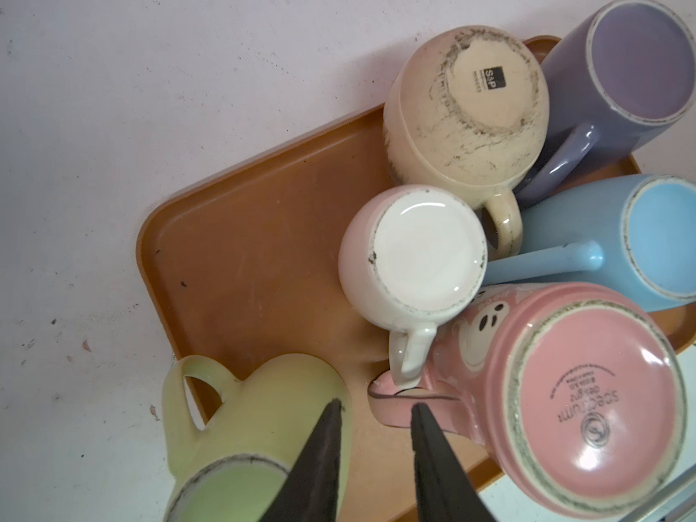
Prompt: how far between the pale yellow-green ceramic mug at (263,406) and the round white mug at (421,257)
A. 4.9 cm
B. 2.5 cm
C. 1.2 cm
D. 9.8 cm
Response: D.

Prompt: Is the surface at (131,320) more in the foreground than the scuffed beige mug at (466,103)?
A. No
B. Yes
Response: A.

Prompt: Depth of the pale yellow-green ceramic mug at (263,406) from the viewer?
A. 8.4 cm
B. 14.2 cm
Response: B.

